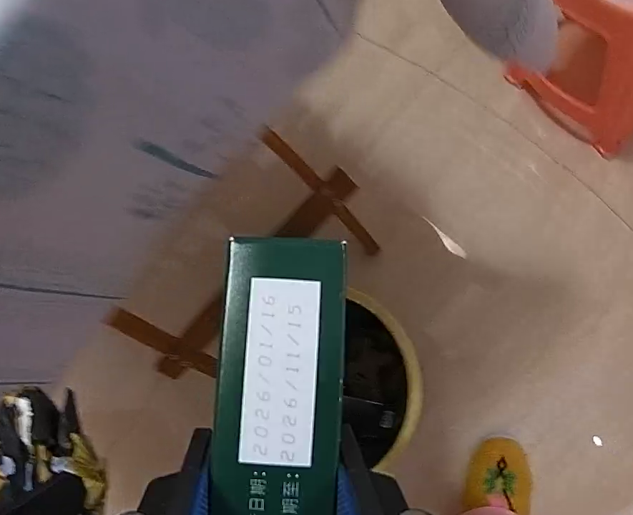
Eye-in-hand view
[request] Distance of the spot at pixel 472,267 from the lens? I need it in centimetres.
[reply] ~67.3 cm
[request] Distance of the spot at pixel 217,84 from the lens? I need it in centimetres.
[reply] ~20.2 cm
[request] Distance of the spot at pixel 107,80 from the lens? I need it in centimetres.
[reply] ~16.0 cm
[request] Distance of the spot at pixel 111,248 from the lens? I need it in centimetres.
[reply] ~22.9 cm
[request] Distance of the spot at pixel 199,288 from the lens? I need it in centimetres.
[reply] ~85.2 cm
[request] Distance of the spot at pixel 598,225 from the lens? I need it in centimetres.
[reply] ~61.4 cm
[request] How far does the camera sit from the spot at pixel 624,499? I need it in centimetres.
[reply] ~48.8 cm
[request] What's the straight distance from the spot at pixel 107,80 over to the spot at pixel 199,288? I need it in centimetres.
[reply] ~72.0 cm
